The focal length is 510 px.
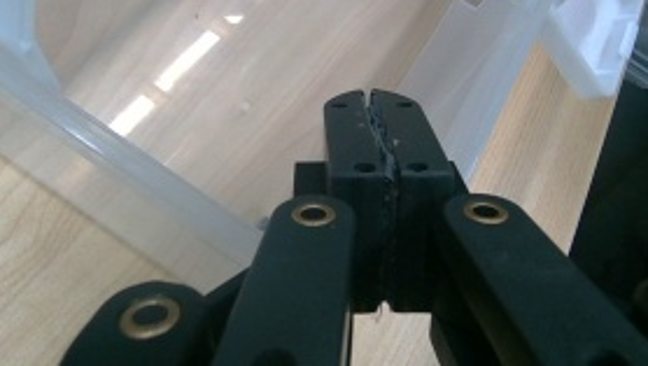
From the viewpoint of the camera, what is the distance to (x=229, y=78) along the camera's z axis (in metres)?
0.224

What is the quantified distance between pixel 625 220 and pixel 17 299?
0.312 m

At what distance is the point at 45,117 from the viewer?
0.324ft

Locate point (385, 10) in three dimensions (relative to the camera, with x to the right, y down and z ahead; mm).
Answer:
(33, -92, 262)

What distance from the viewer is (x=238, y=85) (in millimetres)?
224

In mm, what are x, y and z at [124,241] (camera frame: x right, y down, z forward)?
(-74, 21, 189)

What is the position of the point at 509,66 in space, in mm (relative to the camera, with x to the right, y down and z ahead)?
(51, -32, 136)

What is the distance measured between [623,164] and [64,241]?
331 mm

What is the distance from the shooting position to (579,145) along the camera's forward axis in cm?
25.6

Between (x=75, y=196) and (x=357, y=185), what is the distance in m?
0.138

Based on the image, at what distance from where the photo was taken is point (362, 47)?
9.76 inches

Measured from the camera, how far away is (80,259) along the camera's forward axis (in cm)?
18.3

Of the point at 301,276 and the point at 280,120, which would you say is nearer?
the point at 301,276

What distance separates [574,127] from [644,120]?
0.471ft

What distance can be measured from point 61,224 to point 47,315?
0.032m

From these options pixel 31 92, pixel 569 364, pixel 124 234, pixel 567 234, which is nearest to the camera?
pixel 569 364

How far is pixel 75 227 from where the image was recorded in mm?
187

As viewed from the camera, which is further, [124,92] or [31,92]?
[124,92]

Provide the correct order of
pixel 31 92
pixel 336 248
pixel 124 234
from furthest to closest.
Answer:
1. pixel 124 234
2. pixel 31 92
3. pixel 336 248

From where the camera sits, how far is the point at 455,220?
77mm

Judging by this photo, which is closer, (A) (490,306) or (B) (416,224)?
(A) (490,306)

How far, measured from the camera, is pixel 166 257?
188mm

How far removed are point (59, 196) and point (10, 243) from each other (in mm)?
22
